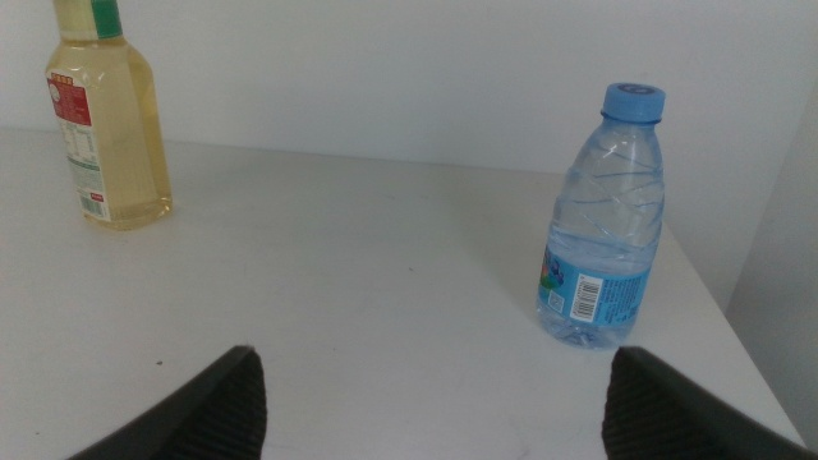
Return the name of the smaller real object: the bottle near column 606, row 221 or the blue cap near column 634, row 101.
the blue cap

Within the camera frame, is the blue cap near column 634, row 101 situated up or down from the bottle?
up

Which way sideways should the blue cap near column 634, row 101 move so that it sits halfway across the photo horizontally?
left

